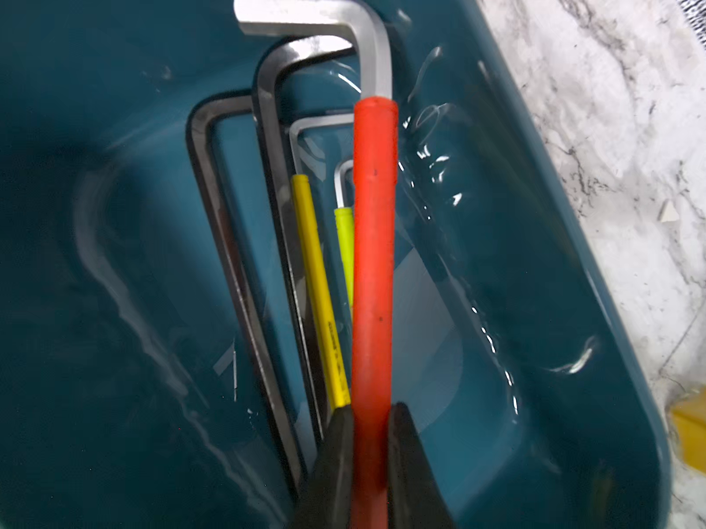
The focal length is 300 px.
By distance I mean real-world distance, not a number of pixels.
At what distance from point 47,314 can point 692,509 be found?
37.7cm

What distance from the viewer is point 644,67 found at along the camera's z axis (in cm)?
17.9

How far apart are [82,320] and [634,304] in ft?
0.943

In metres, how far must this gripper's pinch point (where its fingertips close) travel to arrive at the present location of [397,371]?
0.056

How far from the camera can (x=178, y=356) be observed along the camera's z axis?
0.431 ft

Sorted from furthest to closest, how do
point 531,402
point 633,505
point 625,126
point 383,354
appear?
point 625,126 → point 531,402 → point 633,505 → point 383,354

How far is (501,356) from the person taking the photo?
15.6cm

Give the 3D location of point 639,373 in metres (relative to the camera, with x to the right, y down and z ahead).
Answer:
(0.099, 0.035, 0.097)

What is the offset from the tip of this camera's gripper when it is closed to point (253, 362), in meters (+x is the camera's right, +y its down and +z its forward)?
(-0.050, -0.009, 0.040)

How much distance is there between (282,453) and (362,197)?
12.2 cm

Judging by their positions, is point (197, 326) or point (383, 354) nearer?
point (383, 354)

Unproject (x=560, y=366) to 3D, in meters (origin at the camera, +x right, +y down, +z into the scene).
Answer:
(0.090, 0.041, 0.123)

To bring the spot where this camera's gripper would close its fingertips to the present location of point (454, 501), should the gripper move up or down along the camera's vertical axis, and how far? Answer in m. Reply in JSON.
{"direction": "down", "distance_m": 0.068}

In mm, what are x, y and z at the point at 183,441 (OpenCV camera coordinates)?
(-68, 67, 126)

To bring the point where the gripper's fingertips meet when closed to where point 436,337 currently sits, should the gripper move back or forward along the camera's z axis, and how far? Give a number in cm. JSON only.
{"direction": "forward", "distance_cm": 5.7}

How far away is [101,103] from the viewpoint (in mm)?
109

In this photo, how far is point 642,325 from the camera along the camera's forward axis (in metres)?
0.183

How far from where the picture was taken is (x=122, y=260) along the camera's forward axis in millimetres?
125

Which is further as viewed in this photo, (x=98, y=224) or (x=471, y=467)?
(x=471, y=467)

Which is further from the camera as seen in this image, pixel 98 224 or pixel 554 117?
pixel 554 117

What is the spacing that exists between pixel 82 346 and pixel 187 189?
64 mm

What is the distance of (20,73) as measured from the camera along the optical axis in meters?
0.087

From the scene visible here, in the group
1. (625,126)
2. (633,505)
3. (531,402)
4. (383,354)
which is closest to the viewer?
(383,354)

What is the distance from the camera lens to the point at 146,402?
12.0 cm

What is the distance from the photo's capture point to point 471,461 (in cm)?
15.9

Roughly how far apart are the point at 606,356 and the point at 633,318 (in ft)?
0.401

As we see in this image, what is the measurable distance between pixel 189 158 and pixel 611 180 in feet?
0.773
